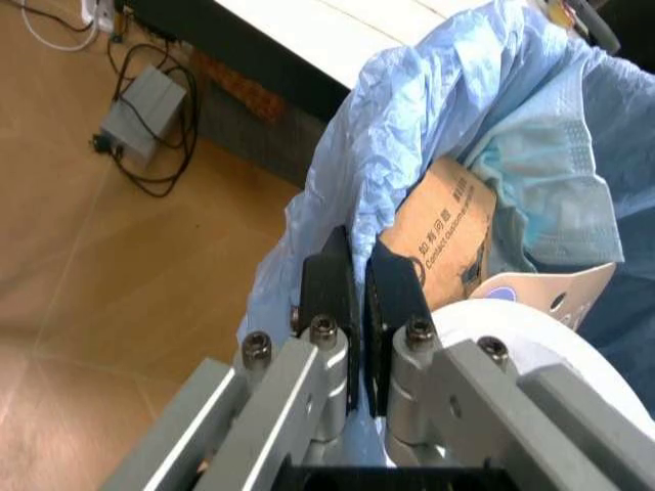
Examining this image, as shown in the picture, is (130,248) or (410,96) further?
(130,248)

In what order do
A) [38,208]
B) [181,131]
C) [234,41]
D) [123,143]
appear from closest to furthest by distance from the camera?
[234,41] → [38,208] → [123,143] → [181,131]

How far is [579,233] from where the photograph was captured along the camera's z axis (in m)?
0.16

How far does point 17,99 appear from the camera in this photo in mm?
858

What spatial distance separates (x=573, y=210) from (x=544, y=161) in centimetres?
2.2

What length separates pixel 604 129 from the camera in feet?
0.54

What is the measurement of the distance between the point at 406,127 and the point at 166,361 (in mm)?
840

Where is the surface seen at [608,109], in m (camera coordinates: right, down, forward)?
(0.137, -0.051, 0.158)

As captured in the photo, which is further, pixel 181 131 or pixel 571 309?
pixel 181 131

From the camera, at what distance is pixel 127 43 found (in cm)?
108.2

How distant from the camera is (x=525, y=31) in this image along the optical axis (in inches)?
5.60

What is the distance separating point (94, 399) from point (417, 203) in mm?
823

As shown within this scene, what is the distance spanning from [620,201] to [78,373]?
911mm

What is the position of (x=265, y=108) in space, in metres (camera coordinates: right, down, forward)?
(-0.194, -0.346, 1.076)

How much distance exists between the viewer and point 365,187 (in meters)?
0.12

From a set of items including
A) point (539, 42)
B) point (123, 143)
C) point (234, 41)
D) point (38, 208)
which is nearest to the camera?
point (539, 42)

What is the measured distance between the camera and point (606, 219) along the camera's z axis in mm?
153

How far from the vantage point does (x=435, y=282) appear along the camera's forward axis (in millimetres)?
152

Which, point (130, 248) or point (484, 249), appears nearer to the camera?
point (484, 249)

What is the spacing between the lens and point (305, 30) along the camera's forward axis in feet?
0.81

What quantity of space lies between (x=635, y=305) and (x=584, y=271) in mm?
76

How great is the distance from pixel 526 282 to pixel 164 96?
3.693 feet

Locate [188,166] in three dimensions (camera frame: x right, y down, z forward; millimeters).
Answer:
(-427, -198, 1031)
